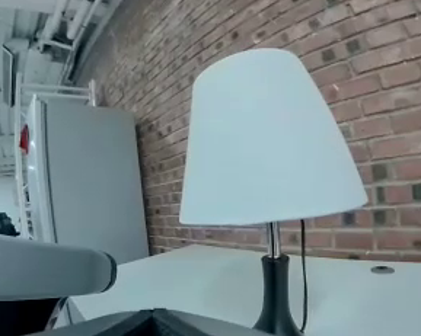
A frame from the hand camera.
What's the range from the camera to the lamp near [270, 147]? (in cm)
19.3 cm
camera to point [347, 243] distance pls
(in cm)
59.7 cm
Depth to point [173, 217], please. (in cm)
109.0 cm
